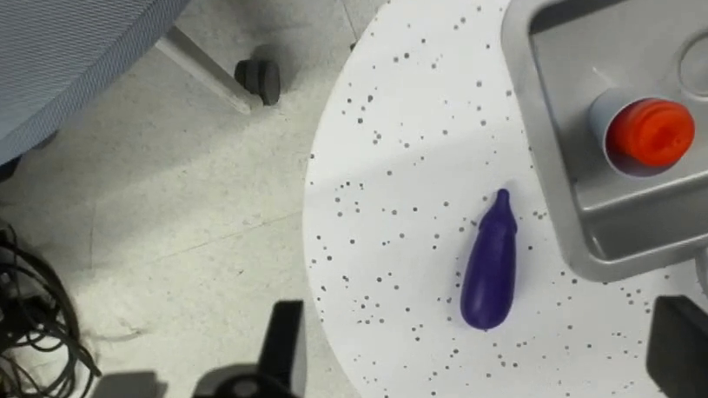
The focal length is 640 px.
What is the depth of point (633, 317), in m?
0.420
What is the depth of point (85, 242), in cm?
103.3
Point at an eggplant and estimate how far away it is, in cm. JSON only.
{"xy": [490, 273], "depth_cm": 37.8}
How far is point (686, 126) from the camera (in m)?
0.331
